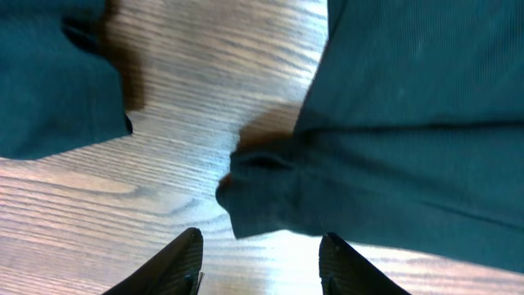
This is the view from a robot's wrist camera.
The gap from the gripper tips to the fabric located at (394, 173) is around 3.7 in.
